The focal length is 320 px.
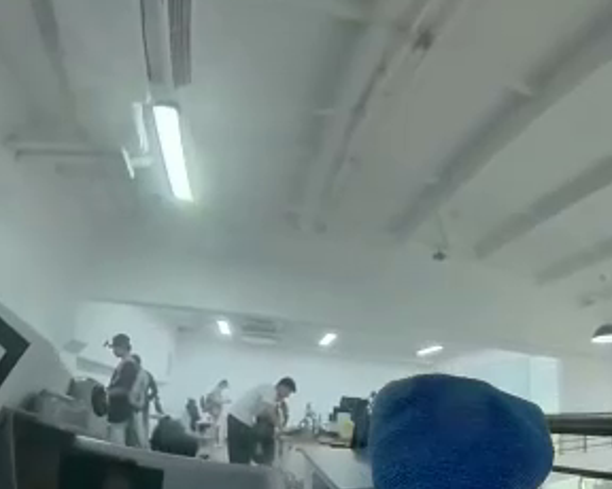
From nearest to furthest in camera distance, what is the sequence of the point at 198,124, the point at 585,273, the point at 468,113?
1. the point at 468,113
2. the point at 198,124
3. the point at 585,273

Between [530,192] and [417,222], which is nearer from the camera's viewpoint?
[530,192]

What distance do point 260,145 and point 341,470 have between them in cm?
292.2

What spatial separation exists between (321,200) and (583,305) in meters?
4.817

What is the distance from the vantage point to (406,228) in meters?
4.189

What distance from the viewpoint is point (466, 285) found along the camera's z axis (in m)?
4.387

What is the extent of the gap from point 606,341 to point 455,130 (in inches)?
139.52

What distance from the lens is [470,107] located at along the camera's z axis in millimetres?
2690

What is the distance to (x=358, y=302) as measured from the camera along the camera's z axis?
4112mm

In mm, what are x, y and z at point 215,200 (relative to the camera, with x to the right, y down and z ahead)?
(-1037, -513, 4090)

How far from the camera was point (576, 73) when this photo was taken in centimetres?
197.0

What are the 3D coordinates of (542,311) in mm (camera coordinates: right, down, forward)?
(3819, 890, 4299)

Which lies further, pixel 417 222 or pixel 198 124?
pixel 417 222

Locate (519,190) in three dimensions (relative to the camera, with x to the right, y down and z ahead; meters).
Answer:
(2.352, -0.789, 3.326)

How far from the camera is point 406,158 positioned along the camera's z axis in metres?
3.328

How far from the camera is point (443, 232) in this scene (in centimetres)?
420.9

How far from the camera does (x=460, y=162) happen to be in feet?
10.576

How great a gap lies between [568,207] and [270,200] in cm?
347.5

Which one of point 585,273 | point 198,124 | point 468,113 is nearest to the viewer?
point 468,113

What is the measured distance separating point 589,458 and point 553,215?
4.682 m

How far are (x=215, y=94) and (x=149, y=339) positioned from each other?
9.525 ft

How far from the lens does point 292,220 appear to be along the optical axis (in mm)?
4339

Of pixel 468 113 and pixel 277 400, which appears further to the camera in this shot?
pixel 277 400
